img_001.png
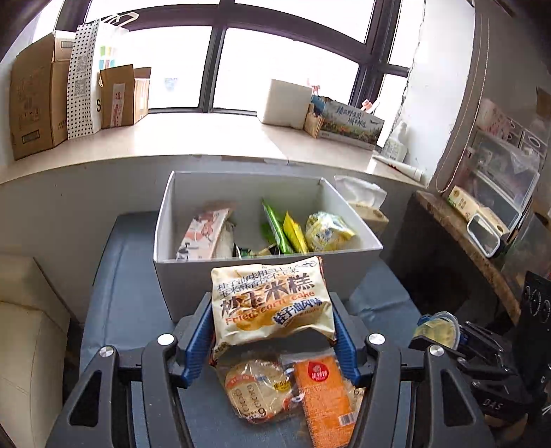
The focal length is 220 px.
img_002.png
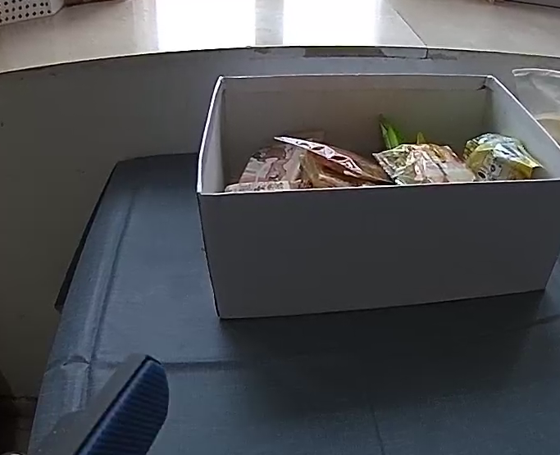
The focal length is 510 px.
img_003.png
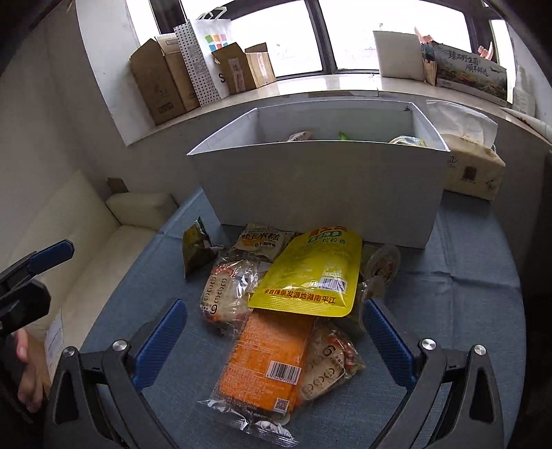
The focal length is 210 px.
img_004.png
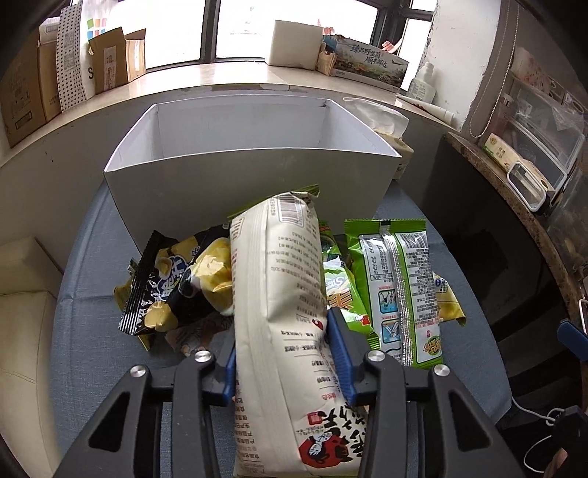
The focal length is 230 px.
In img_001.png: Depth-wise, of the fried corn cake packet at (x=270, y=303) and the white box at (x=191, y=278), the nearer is the fried corn cake packet.
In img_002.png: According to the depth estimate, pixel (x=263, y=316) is 40.1 centimetres from the camera.
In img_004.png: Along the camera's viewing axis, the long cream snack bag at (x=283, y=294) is 9.6 centimetres out.
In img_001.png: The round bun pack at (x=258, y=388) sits 18.7 centimetres from the camera.
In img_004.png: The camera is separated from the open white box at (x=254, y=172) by 17.9 centimetres.
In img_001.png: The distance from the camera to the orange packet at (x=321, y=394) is 18.2 centimetres.
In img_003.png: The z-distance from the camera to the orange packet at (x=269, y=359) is 13.8 centimetres.
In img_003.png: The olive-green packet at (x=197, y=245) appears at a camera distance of 25.5 centimetres.
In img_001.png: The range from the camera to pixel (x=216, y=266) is 20.2 centimetres.
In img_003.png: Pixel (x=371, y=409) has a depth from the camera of 11.3 centimetres.
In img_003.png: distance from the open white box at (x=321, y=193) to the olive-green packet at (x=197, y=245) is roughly 16.0 centimetres
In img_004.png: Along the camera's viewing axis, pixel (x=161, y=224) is 19.0 centimetres out.
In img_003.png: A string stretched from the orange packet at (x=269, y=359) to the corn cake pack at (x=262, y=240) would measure 13.7 centimetres.
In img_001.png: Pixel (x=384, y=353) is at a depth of 6.5 centimetres.
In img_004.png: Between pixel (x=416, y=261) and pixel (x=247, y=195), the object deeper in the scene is pixel (x=247, y=195).
